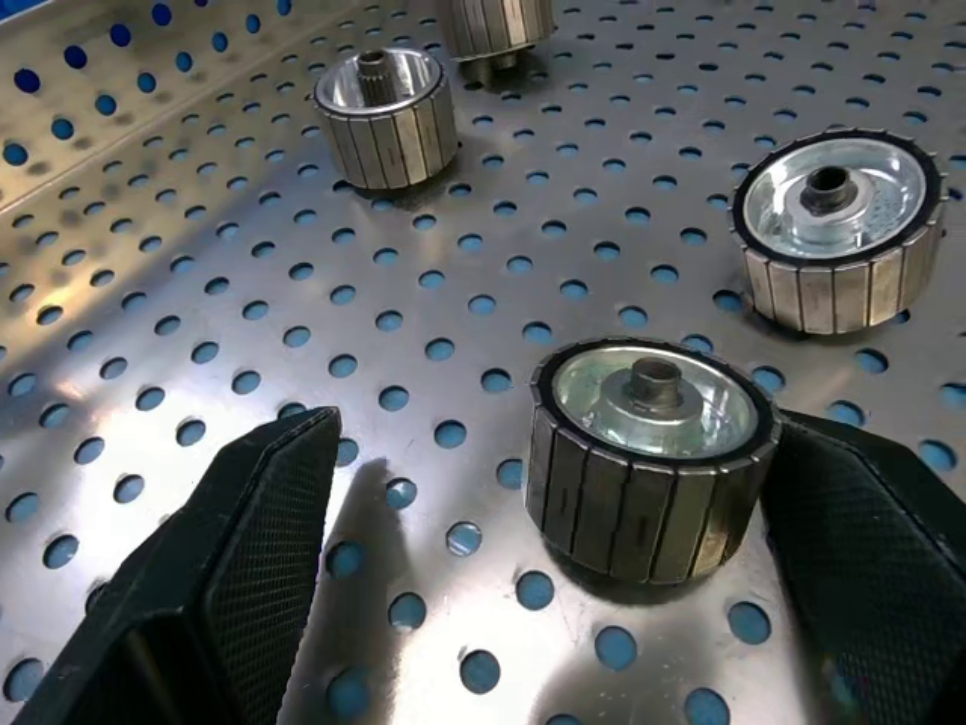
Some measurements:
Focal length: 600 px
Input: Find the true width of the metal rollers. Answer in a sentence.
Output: To fit around the metal rollers, the fingers should spread 3.2 cm.
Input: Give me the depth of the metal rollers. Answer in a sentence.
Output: The distance from the camera to the metal rollers is 7.8 cm.
